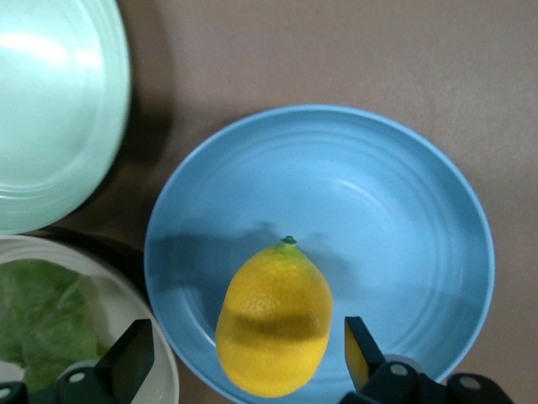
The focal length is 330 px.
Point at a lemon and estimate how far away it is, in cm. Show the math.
Pixel: (273, 326)
Opposite edges: (224, 300), (329, 333)
Span in the image = √((329 - 224)² + (333 - 300)²) = 110 px
Real span ≈ 5.7 cm
Distance = focal length · real span / span in the image = 330 · 5.7 / 110 = 17.1 cm
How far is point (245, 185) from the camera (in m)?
0.198
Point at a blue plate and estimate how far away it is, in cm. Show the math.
Pixel: (376, 205)
Opposite edges: (148, 288), (485, 217)
Span in the image = √((485 - 148)² + (288 - 217)²) = 344 px
Real span ≈ 19.6 cm
Distance = focal length · real span / span in the image = 330 · 19.6 / 344 = 18.8 cm
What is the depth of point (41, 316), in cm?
21.9
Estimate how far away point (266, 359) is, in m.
0.157
